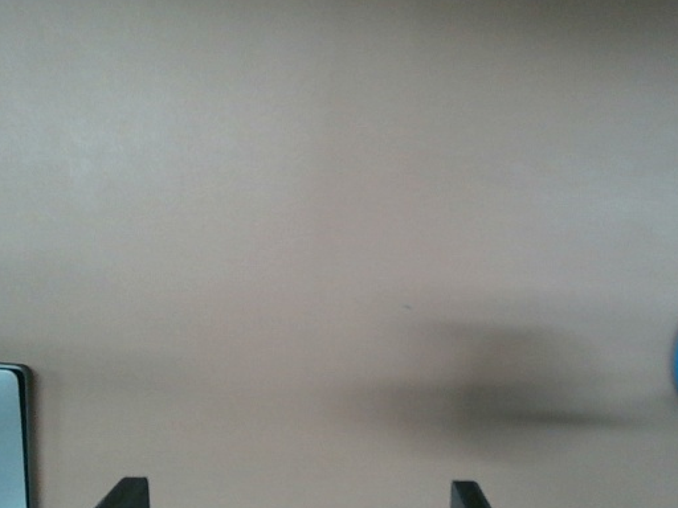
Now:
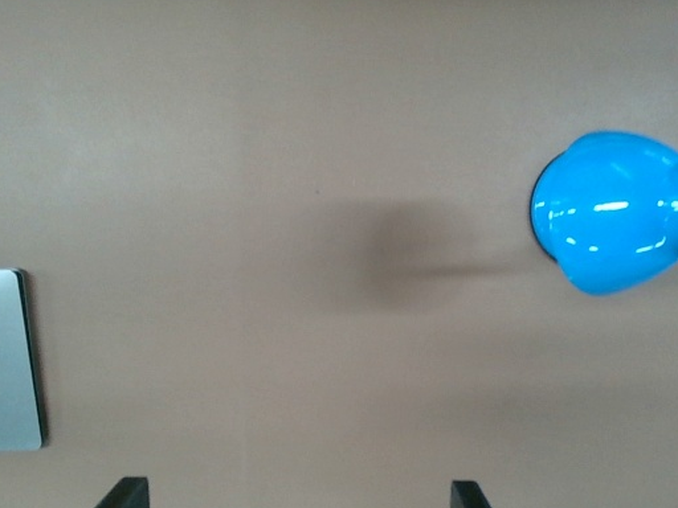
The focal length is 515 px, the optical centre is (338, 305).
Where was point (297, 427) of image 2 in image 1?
out of view
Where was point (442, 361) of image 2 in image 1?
out of view
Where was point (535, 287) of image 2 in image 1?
[670, 449]
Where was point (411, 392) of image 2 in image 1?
out of view
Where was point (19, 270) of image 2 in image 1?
[22, 368]
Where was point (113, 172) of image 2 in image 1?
[150, 258]
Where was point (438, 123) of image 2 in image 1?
[576, 235]
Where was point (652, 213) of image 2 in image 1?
out of view
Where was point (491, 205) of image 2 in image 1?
[629, 343]
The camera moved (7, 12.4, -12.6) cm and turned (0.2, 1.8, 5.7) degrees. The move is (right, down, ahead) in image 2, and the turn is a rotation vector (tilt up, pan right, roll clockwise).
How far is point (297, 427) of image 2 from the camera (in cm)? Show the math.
Match in image 1: out of view, so can't triangulate
Estimated depth ≈ 61.3 cm
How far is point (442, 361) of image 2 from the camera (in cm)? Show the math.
Match in image 1: out of view, so can't triangulate
Estimated depth ≈ 60.7 cm
